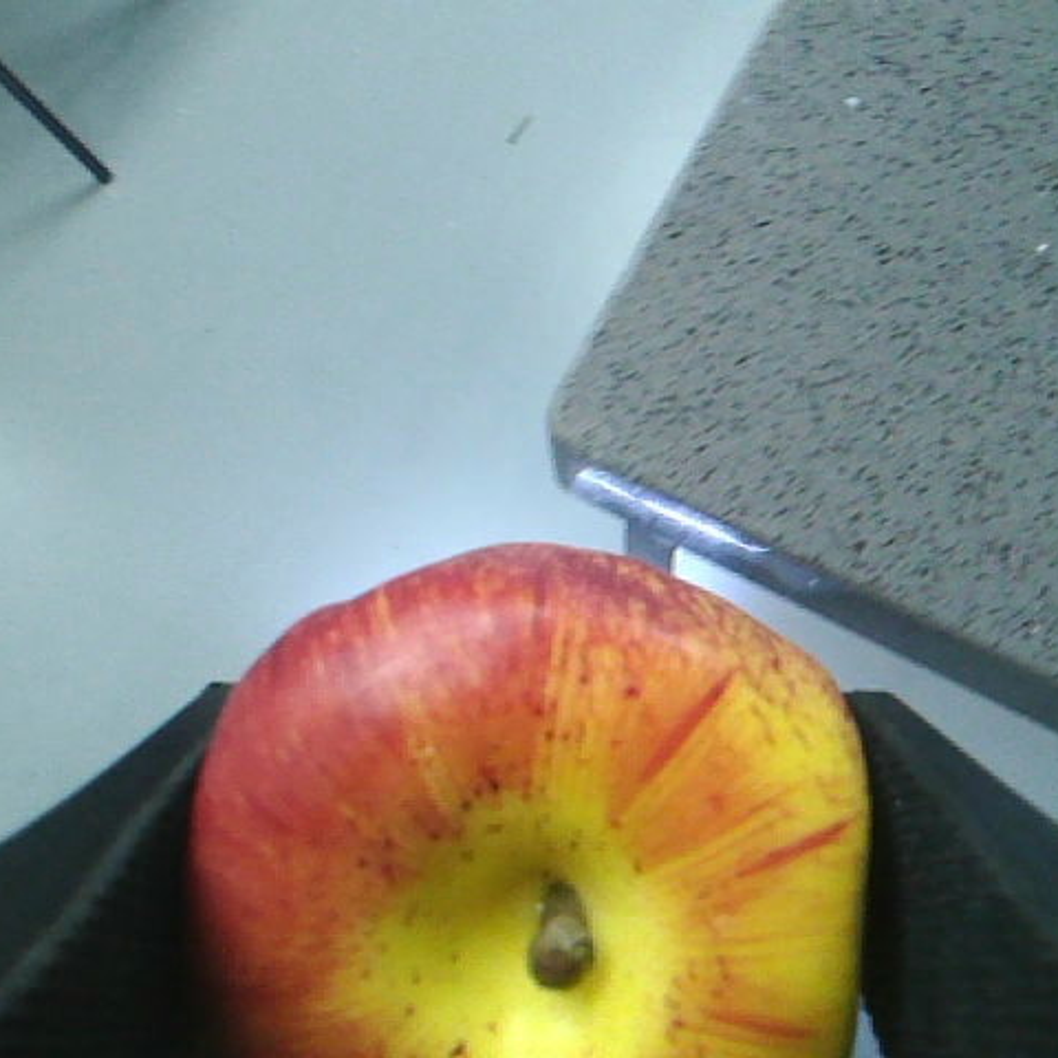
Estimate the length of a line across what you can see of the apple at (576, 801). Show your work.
True size ≈ 5.9 cm
Edge pixels: (195, 801), (867, 801)
Size in the image = 867 - 195 = 672 px
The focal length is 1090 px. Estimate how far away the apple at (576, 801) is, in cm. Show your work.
Depth = focal length · true size / size in the image = 1090 · 5.9 / 672 = 9.6 cm
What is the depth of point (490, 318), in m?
1.237
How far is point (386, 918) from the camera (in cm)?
9.1
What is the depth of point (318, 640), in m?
0.099
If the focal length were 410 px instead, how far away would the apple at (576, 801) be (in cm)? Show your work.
Depth = focal length · true size / size in the image = 410 · 5.9 / 672 = 3.6 cm
